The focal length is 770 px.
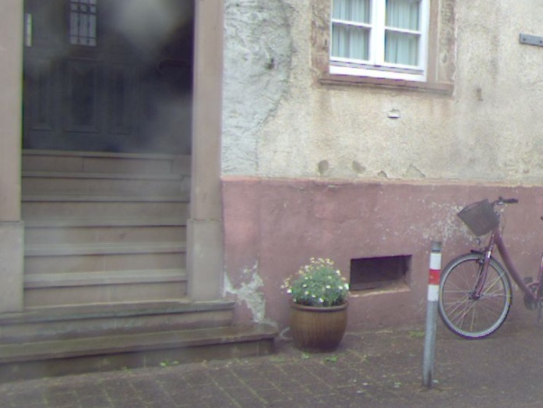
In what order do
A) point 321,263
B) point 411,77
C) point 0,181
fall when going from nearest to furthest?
point 0,181 < point 321,263 < point 411,77

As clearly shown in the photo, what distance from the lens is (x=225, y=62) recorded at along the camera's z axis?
6.02 metres

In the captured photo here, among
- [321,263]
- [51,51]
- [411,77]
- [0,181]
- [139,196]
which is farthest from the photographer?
[51,51]

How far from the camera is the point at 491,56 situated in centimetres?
680

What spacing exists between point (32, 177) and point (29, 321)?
66.9 inches

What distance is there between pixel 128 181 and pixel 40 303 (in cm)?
165

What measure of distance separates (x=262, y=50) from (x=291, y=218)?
1264mm

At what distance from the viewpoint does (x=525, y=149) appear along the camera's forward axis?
7.00 m

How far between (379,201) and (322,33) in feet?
4.59

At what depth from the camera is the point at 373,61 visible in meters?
6.60

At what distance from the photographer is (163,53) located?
764cm

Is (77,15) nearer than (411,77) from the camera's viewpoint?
No

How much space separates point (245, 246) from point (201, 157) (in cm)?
72

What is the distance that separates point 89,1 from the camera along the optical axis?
7.56 metres

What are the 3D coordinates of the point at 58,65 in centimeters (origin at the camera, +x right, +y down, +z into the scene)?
(-181, -118, 742)

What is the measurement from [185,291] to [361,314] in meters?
1.44

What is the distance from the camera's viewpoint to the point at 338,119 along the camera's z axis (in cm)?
632

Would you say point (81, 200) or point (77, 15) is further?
point (77, 15)

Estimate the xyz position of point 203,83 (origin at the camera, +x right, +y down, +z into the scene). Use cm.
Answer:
(-47, -86, 600)

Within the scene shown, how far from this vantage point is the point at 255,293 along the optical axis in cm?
615

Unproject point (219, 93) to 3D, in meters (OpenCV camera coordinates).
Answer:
(-0.37, -0.80, 6.03)

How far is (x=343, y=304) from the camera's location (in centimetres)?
634

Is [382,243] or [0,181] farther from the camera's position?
[382,243]
